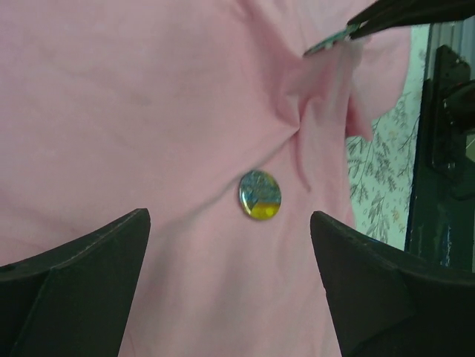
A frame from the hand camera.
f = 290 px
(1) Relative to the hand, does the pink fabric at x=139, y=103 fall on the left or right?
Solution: To bring the tool in line with the pink fabric at x=139, y=103, nudge it left.
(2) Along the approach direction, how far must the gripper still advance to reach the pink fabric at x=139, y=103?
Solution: In the pointing direction, the distance still to close between the jaws and the pink fabric at x=139, y=103 is 10.9 cm.
